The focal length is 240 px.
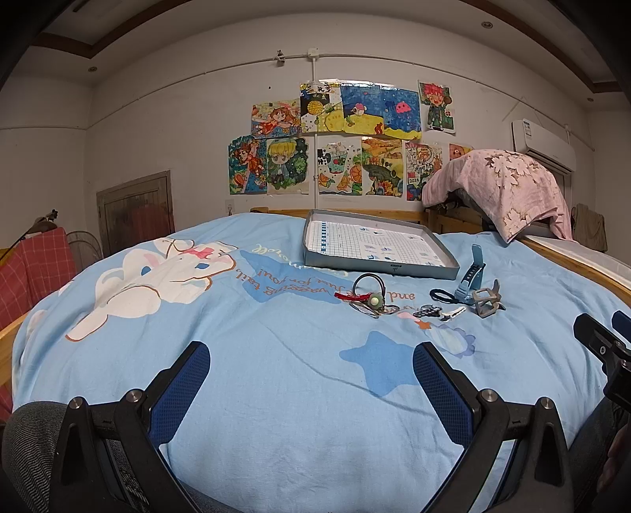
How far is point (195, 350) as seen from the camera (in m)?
0.093

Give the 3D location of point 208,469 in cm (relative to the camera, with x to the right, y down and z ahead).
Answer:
(-7.4, 14.0, 12.1)

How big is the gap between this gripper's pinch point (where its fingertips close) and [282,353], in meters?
0.109

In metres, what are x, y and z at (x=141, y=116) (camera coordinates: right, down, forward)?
(-1.347, -1.253, 1.250)

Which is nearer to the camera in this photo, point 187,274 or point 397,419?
point 397,419

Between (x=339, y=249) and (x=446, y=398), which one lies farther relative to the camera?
(x=339, y=249)

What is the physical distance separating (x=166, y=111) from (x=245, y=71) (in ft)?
2.161

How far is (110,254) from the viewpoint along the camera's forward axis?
1.682m

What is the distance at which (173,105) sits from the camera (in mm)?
1230

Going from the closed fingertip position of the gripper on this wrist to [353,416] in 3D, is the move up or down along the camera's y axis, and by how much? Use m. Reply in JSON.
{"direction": "down", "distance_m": 0.081}

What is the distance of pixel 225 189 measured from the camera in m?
1.439

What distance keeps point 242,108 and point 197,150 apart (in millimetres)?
414

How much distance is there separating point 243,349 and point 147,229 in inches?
73.50

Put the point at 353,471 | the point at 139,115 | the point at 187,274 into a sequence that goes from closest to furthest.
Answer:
the point at 353,471 → the point at 187,274 → the point at 139,115

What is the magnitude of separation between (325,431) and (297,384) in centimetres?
5.0

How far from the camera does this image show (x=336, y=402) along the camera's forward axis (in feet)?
0.600

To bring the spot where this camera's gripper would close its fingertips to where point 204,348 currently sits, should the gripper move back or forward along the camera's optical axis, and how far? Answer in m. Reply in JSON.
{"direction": "back", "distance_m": 0.032}

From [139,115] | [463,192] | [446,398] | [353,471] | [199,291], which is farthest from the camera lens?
[139,115]

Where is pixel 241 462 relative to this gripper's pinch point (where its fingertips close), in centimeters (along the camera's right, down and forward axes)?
(-5.1, 10.1, 0.1)

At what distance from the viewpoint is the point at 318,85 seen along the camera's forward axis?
1175 mm

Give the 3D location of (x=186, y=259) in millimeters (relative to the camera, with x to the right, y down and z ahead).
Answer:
(-215, -27, 377)

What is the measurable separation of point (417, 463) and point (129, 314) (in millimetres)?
312

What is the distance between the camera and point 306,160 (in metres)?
1.351

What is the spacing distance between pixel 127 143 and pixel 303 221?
6.132 ft

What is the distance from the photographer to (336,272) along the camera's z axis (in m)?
0.471

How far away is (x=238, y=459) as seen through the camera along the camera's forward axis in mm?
133

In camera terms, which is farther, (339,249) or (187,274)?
(339,249)
